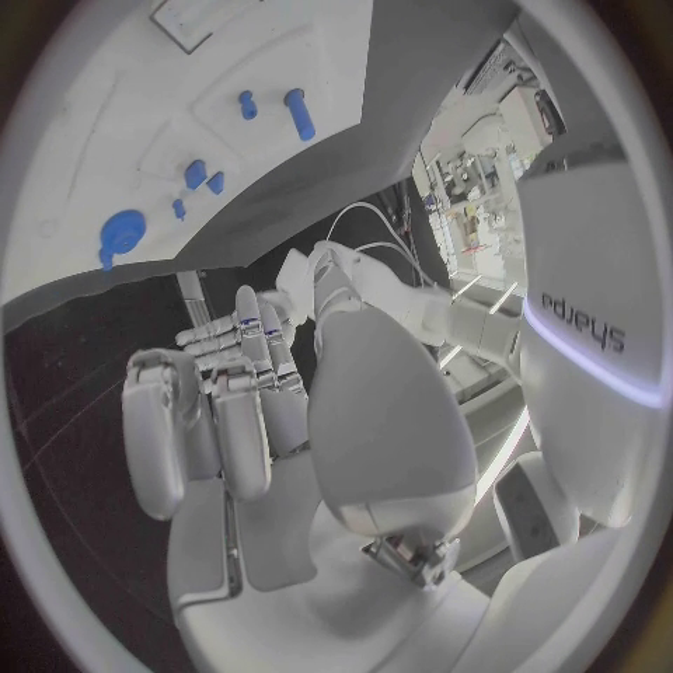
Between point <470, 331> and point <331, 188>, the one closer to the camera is point <470, 331>.
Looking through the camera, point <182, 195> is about 17.3 cm away.
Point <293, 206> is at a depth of 43.5 cm.
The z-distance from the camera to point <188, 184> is 14.3 cm.
